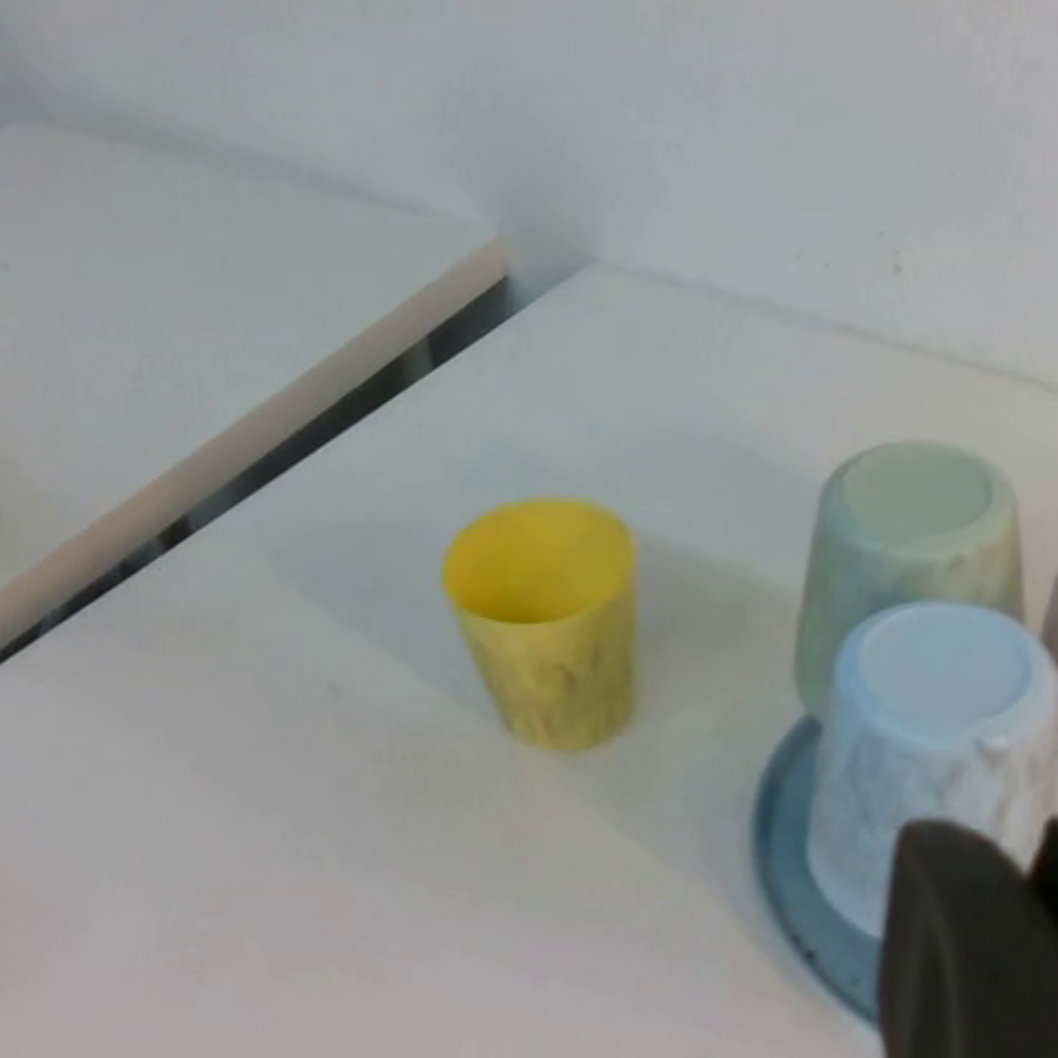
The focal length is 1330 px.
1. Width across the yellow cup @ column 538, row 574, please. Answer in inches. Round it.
approx. 3 inches
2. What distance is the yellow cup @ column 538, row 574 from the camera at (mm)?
approx. 547 millimeters
